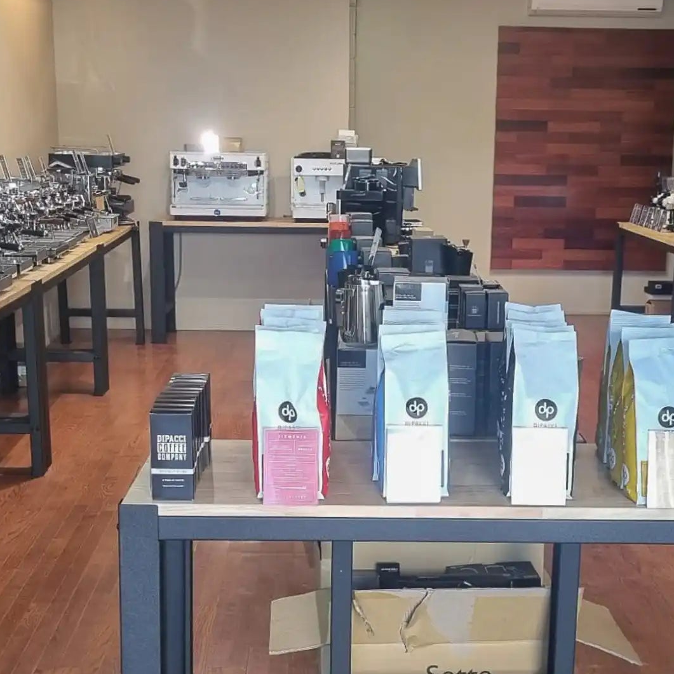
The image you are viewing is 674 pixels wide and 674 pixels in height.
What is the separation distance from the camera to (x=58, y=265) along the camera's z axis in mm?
5582

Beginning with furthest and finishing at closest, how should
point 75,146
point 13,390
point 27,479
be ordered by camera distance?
point 75,146 > point 13,390 > point 27,479

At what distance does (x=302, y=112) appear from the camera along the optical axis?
28.5 ft

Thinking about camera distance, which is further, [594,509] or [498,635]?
[498,635]

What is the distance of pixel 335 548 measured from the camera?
2383 mm

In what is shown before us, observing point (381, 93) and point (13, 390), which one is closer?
point (13, 390)

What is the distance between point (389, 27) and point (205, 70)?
1.39 m

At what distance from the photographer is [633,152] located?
362 inches

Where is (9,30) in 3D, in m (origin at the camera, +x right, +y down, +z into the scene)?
(-1.87, -1.75, 7.30)

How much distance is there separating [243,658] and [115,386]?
3.69 metres

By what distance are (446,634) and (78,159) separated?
5.46 m

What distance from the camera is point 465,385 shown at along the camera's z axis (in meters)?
2.44

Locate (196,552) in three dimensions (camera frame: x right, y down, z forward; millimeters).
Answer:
(-478, 736, 4149)

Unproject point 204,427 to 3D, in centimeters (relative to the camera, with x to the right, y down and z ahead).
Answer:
(-25, 17, 231)

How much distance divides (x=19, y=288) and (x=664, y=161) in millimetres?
5843

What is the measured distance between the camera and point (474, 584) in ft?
8.85

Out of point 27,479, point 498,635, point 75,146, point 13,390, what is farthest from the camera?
point 75,146

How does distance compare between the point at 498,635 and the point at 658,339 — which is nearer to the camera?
the point at 658,339

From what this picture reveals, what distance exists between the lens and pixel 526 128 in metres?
9.17

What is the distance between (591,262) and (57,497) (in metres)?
5.63

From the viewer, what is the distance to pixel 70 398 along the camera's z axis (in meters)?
6.50

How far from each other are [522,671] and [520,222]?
6.94 m

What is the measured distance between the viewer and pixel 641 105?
30.0 ft
